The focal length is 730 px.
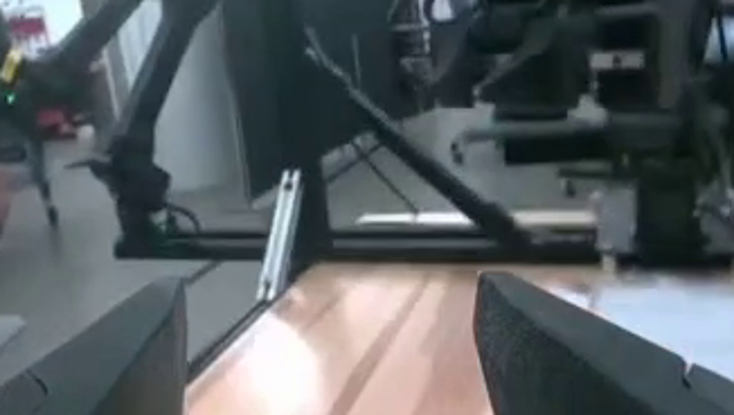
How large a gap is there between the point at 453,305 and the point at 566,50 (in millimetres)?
286

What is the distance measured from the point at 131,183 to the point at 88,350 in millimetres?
838

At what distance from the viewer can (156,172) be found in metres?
0.890

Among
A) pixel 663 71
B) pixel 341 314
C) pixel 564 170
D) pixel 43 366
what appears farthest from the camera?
pixel 564 170

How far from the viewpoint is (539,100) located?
0.476 m

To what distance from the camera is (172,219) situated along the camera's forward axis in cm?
94.1

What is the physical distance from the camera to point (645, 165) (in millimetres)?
723

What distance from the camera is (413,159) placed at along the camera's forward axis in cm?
76.6

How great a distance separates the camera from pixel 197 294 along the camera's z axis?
776mm

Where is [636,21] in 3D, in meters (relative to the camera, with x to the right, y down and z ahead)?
(0.162, -0.114, 0.468)

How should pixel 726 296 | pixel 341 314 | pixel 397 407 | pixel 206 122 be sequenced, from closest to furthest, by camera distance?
pixel 397 407
pixel 726 296
pixel 341 314
pixel 206 122

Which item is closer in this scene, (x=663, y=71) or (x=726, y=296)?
(x=663, y=71)

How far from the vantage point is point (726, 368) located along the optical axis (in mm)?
526

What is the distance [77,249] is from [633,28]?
3.544 meters

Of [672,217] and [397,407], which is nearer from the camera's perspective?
[397,407]

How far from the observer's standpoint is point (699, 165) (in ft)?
2.310

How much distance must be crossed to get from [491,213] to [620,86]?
297 millimetres

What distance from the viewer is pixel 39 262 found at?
3.418m

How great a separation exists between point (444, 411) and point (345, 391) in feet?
0.256

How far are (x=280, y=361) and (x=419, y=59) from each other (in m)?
0.269

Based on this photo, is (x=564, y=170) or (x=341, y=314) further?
(x=564, y=170)

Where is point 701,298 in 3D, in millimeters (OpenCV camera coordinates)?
(262, 72, 629)

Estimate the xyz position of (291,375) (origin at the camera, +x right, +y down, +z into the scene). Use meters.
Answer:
(-0.062, 0.133, 0.587)
